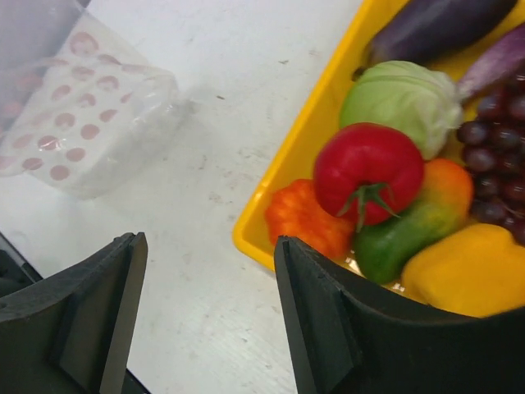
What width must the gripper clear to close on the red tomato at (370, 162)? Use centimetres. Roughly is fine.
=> 7 cm, roughly.
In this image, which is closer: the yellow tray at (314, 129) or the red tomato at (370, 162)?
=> Closer: the red tomato
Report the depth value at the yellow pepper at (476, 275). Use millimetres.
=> Close to 249 mm.
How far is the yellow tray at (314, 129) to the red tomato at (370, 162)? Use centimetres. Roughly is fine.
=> approx 11 cm
